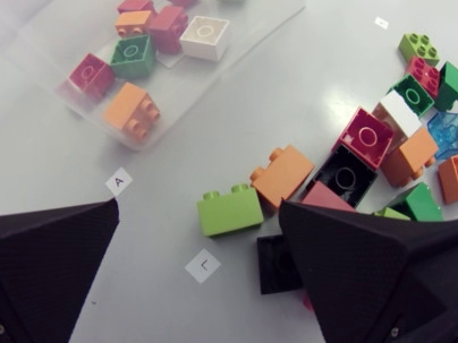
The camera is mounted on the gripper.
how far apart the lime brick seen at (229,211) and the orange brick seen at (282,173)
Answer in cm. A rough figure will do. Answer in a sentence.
The distance separating the lime brick seen at (229,211) and the orange brick seen at (282,173) is roughly 3cm.
